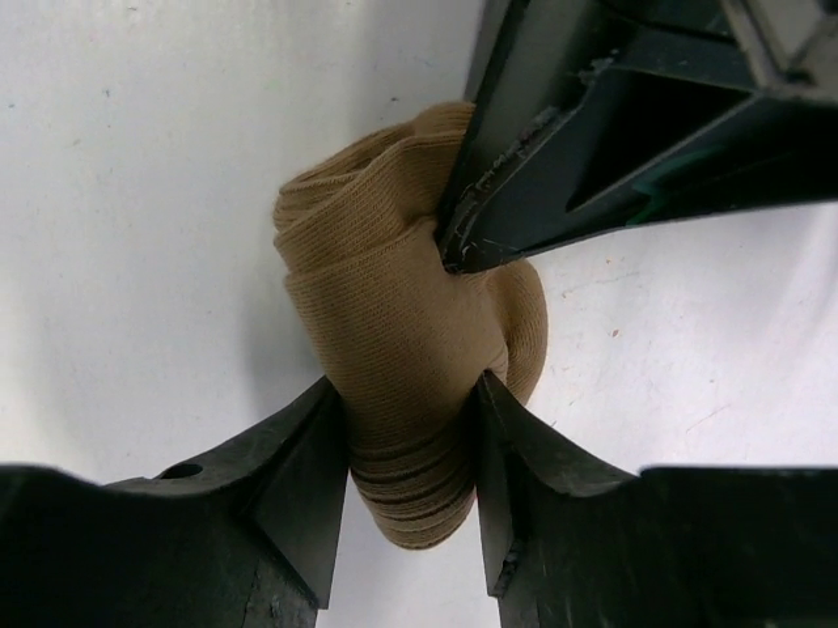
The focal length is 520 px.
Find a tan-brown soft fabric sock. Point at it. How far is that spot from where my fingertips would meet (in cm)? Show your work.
Where the fingertips would meet: pixel (411, 375), depth: about 14.9 cm
Tan-brown soft fabric sock: pixel (406, 332), depth: about 11.6 cm
Forward = object depth - fingertip depth = 11.6 - 14.9 = -3.3 cm
Right of the fingertips: about 0.0 cm
Down from the fingertips: about -1.4 cm
Total distance = sqrt(forward^2 + right^2 + down^2) = sqrt((-3.3)^2 + 0.0^2 + (-1.4)^2) = 3.6 cm
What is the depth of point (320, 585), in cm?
10.1
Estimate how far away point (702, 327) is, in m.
0.189
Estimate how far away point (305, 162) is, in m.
0.128
